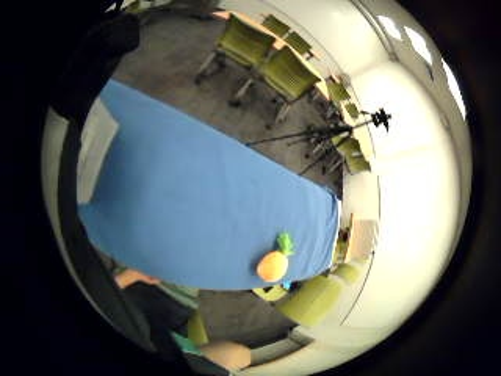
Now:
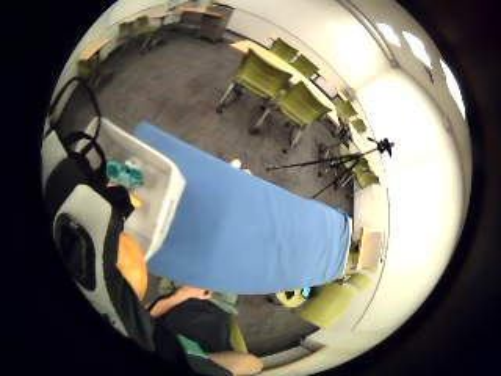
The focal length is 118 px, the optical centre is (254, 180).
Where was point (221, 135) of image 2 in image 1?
[197, 105]
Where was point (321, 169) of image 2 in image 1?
[309, 151]
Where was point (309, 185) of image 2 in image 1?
[294, 165]
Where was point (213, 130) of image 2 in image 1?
[189, 100]
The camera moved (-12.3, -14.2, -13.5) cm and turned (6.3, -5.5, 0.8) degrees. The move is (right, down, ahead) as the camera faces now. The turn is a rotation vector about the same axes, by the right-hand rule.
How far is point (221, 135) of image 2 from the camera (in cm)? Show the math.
Same point in image 1: (197, 105)
Lens distortion: too large to triangulate
Depth ≈ 134.3 cm
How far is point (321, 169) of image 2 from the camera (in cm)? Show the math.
Same point in image 1: (309, 151)
Lens distortion: too large to triangulate
Depth ≈ 194.3 cm
